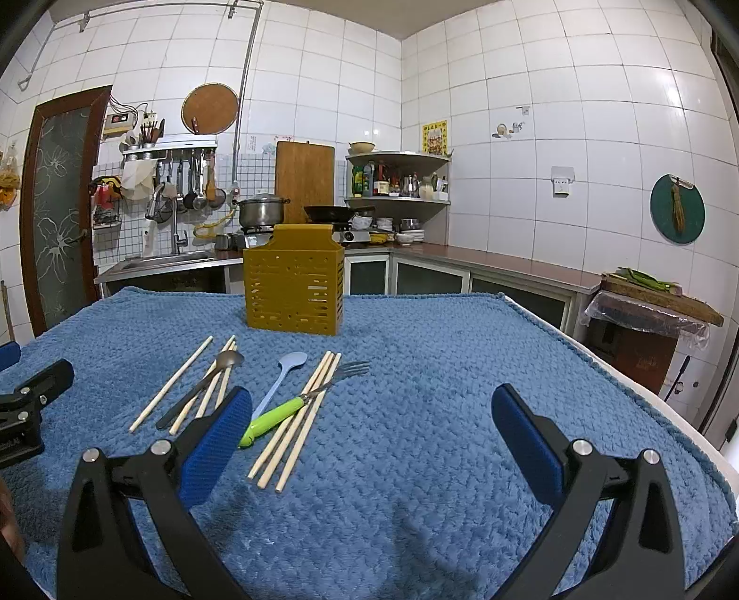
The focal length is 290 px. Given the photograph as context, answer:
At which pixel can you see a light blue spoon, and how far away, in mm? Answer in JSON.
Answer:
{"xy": [279, 380], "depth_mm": 305}

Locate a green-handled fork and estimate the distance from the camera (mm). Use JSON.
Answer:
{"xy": [303, 402], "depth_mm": 260}

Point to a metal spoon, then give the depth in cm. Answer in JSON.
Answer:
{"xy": [203, 387], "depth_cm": 27.0}

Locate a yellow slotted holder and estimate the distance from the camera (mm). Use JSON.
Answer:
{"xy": [293, 291], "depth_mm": 426}

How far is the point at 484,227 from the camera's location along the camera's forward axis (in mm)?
1737

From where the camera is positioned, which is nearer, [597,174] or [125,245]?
[597,174]

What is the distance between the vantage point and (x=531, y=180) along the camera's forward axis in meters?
1.404

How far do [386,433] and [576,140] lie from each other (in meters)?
1.730

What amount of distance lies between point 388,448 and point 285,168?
1.848 meters

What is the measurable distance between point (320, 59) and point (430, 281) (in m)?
1.819

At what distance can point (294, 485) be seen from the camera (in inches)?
6.80

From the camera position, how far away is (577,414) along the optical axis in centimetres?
23.9

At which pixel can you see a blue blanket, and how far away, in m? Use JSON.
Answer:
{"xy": [440, 439], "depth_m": 0.228}

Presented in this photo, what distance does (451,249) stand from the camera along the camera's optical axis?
1.720 metres

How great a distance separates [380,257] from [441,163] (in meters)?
0.895

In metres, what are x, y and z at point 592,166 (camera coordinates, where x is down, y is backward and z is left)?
(-0.710, -1.078, -1.181)

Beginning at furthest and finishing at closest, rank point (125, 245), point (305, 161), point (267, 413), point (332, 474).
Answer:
point (305, 161)
point (125, 245)
point (267, 413)
point (332, 474)

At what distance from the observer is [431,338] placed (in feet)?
1.457

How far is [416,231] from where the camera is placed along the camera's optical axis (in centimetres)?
204.9

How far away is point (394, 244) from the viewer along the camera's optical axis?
5.909ft

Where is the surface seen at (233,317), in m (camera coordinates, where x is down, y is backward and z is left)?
(0.032, -0.483, 0.245)

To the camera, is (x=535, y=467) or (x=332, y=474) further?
(x=332, y=474)
